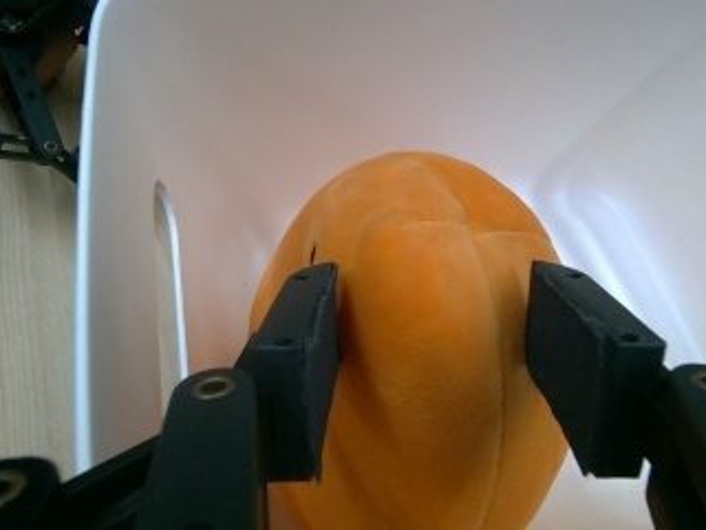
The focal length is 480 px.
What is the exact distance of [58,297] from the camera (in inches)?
9.81

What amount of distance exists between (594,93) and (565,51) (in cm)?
3.7

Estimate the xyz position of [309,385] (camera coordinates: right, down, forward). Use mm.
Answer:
(-6, 18, 71)

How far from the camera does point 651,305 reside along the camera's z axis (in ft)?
0.818

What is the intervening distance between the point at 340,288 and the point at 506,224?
0.039 m

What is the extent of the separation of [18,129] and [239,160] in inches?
4.62

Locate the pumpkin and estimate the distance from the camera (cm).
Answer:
(433,332), 8.4 cm

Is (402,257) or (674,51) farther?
(674,51)

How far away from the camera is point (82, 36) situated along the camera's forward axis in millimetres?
274

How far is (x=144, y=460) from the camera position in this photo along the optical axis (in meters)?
0.063

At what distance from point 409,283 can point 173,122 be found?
11.9cm

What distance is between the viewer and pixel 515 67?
0.202m

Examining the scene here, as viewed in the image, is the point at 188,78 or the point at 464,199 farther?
the point at 188,78

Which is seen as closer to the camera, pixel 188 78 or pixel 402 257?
pixel 402 257

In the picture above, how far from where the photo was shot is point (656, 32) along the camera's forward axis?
0.196 metres

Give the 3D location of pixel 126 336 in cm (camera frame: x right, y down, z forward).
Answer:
(-5.0, 1.6, 11.1)

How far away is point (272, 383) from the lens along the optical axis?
7.0 centimetres

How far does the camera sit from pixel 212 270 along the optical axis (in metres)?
0.212
